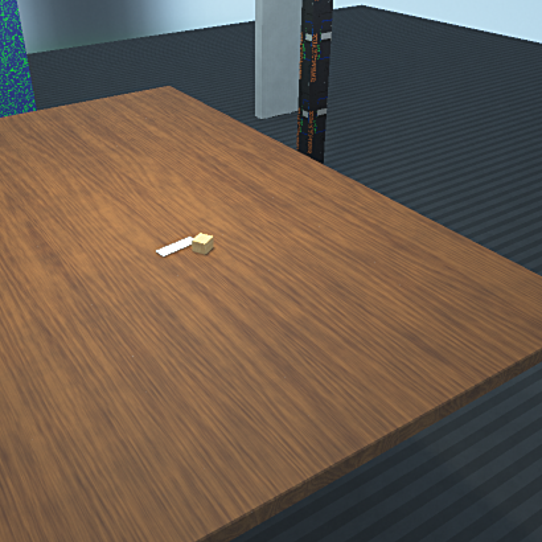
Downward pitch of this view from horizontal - 32°
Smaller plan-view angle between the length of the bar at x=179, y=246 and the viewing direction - 46°
